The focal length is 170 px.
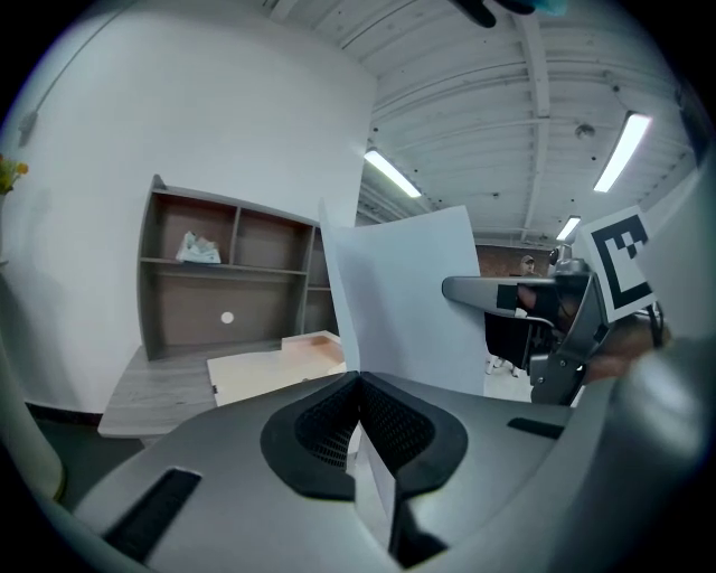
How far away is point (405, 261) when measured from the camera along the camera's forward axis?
0.576 feet

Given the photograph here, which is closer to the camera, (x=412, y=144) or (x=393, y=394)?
(x=393, y=394)

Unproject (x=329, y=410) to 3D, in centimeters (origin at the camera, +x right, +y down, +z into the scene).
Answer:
(-1.4, 6.3, 7.5)

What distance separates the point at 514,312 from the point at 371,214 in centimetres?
459.6

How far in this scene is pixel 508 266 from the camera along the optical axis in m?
3.62

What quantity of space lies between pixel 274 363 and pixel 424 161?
2.94 m

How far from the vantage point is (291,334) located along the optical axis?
2.688 ft

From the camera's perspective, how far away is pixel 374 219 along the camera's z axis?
14.594 ft

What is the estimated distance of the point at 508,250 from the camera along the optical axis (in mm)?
3614

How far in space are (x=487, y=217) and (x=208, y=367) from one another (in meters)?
4.76

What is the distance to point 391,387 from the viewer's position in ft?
0.28

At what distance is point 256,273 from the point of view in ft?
2.21

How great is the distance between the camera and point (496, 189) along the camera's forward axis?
213.7cm

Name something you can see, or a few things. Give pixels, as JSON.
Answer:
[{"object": "paper", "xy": [407, 302]}]

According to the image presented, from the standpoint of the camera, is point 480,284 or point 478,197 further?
point 478,197

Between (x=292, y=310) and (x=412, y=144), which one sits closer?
(x=292, y=310)

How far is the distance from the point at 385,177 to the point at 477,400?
328.6 cm

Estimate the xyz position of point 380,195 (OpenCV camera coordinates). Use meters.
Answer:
(0.494, -1.932, 3.248)
